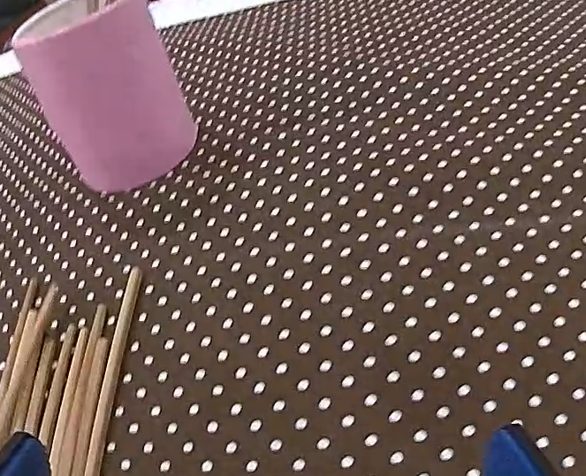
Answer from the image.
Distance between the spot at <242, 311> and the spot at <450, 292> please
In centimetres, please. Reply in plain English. Estimated: 8.9 cm.
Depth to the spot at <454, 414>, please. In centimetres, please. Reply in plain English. Roughly 18.0 cm.
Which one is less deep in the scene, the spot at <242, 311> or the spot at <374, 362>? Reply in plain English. The spot at <374, 362> sits closer.
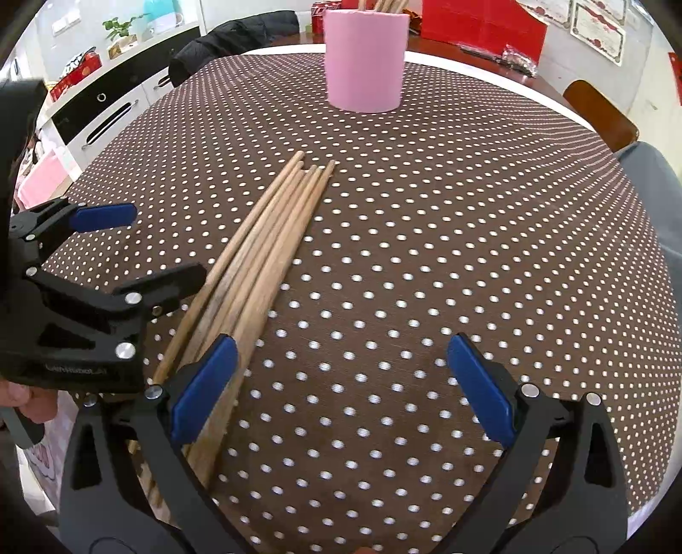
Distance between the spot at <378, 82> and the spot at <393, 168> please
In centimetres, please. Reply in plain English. Estimated: 10.4 cm.
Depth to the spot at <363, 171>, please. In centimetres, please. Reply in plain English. Roughly 18.4 cm.
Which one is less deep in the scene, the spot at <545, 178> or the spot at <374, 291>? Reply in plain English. The spot at <374, 291> sits closer.
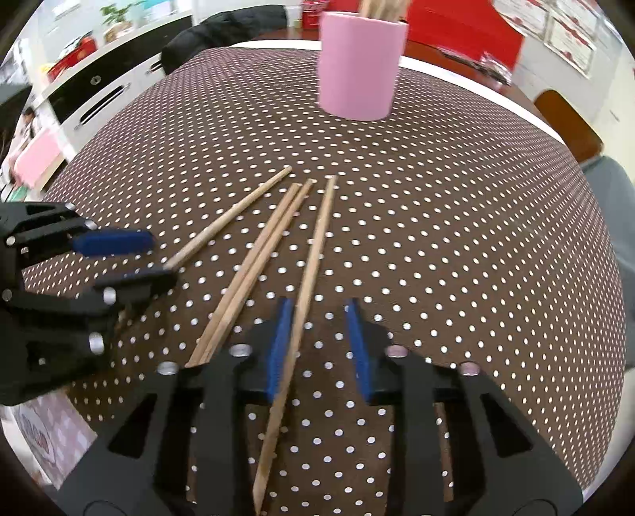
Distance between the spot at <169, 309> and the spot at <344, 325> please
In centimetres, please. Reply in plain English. Estimated: 10.4 cm.
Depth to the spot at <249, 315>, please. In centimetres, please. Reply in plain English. Roughly 12.6 cm.
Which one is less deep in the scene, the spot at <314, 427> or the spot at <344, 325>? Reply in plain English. The spot at <314, 427> sits closer.
